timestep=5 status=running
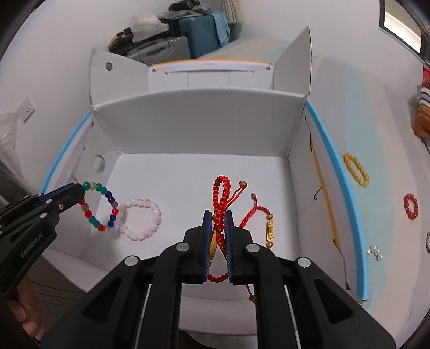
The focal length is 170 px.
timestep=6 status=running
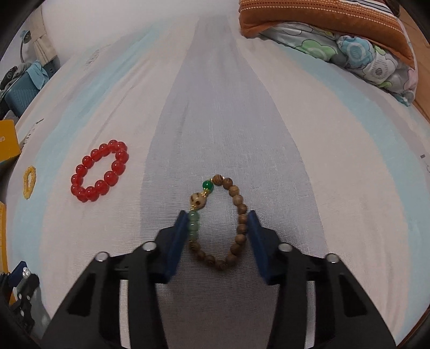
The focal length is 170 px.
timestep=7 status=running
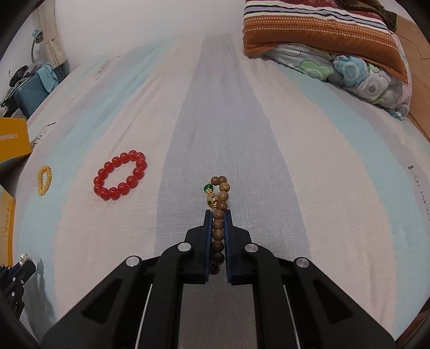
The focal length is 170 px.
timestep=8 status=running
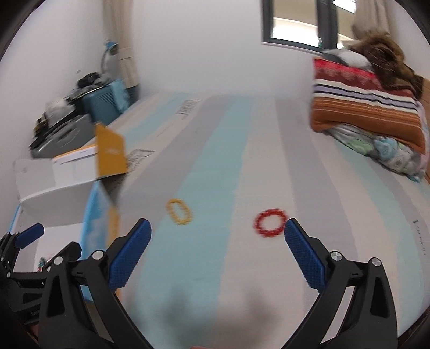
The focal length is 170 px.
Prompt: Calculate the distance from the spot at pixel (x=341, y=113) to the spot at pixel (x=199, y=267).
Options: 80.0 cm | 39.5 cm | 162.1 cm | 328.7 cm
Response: 80.0 cm

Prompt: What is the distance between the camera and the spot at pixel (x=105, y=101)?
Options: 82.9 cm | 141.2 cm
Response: 82.9 cm

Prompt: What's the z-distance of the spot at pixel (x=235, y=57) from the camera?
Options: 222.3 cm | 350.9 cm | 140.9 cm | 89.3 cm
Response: 89.3 cm

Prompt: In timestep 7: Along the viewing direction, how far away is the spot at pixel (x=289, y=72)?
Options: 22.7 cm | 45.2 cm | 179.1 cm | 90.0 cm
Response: 45.2 cm

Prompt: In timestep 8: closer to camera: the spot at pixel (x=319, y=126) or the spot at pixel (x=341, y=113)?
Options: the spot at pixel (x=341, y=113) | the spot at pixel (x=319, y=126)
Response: the spot at pixel (x=341, y=113)

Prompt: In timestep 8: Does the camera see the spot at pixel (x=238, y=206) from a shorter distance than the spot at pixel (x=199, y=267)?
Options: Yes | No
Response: No

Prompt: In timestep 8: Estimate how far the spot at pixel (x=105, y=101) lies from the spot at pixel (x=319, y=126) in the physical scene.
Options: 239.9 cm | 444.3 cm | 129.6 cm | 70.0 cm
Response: 129.6 cm

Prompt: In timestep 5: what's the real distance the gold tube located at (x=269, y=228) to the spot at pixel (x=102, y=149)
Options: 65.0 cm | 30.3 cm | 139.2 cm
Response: 30.3 cm

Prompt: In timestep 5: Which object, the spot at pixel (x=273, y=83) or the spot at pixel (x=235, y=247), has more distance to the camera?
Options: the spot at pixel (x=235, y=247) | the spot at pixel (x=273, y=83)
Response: the spot at pixel (x=273, y=83)

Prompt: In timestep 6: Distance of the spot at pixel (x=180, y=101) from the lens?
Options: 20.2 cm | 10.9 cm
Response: 20.2 cm

